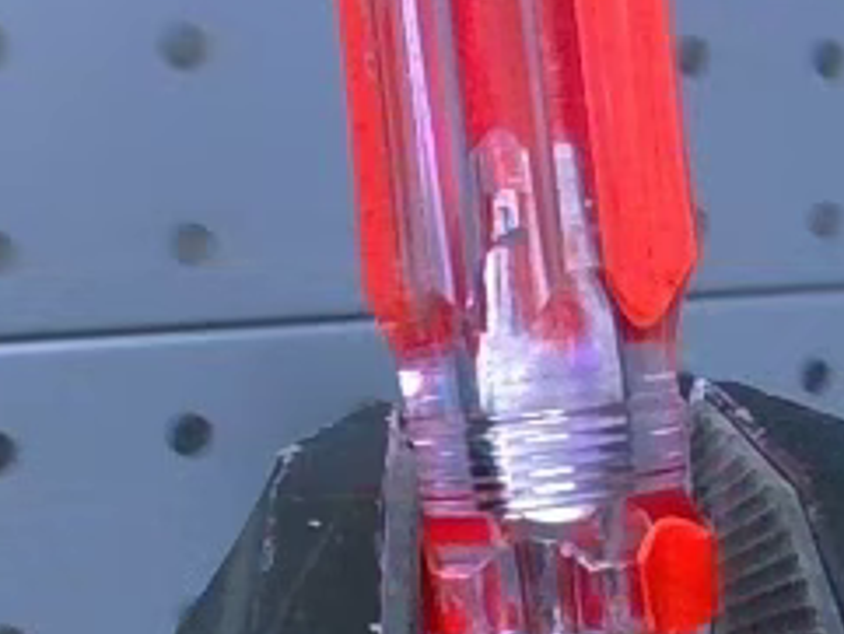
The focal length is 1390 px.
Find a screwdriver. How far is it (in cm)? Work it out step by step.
Location: (513, 96)
Endpoints: (381, 324), (681, 294)
Span in pixels = sqrt((681 - 381)^2 + (324 - 294)^2) = 301 px
Physical span ≈ 2.2 cm
Distance = focal length * physical span / span in pixels = 1390 * 2.2 / 301 = 10.2 cm
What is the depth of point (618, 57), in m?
0.098
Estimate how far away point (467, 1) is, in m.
0.097
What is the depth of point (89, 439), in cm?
18.0
